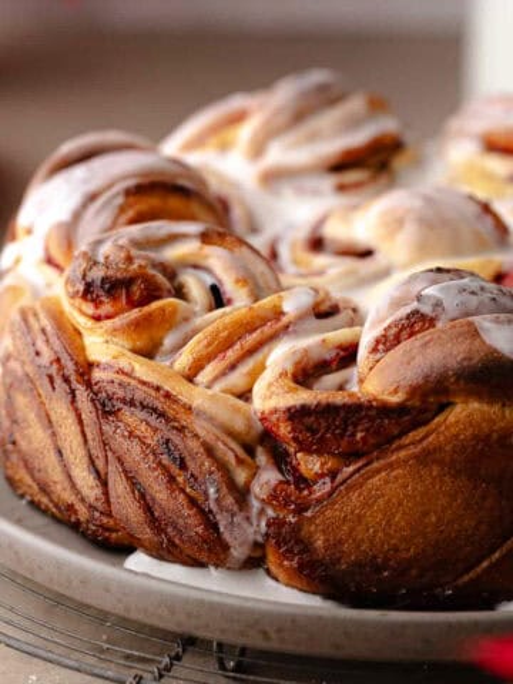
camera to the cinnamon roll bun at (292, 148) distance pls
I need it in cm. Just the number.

75.0

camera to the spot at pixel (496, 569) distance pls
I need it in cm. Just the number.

56.2

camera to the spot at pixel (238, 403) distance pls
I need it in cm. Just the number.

57.4

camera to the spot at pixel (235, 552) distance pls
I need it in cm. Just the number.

57.5

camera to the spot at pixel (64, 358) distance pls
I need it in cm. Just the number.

60.2

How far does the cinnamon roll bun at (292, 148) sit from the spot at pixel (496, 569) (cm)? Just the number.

23.5

